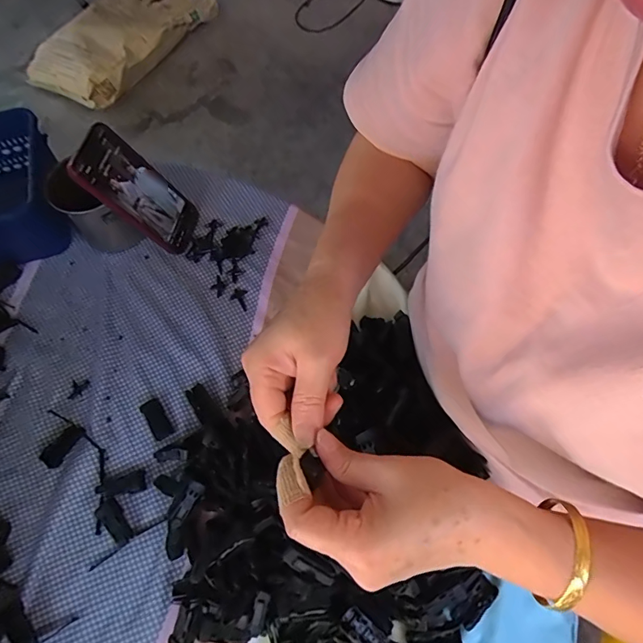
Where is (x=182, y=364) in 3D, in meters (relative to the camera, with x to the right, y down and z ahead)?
(-0.164, 0.051, 0.522)

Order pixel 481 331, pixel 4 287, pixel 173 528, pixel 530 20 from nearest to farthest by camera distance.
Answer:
1. pixel 530 20
2. pixel 481 331
3. pixel 173 528
4. pixel 4 287

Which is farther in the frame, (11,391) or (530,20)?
(11,391)

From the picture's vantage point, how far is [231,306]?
549 millimetres

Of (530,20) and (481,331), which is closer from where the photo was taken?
(530,20)

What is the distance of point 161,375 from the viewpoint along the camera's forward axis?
51.6 cm

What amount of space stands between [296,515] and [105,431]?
0.353 m

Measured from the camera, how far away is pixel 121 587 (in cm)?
43.3

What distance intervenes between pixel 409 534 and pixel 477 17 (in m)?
0.251

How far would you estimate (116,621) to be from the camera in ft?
1.384

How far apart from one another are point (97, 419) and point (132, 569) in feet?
0.533

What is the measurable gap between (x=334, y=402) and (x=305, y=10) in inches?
95.98

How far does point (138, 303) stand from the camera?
0.562m

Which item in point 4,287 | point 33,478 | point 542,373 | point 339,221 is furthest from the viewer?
point 4,287

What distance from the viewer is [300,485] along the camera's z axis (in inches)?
9.29

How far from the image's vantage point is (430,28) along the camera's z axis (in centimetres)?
23.9

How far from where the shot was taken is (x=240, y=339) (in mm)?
534

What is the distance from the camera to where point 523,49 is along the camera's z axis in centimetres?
18.7

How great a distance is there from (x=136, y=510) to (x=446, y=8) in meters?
0.497

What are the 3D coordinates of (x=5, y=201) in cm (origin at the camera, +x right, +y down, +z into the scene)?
(-44.8, -17.1, 62.6)

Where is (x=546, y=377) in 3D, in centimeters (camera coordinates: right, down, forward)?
(10.7, 2.7, 21.0)

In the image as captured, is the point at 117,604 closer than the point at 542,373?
No

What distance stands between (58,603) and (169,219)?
43.2 cm
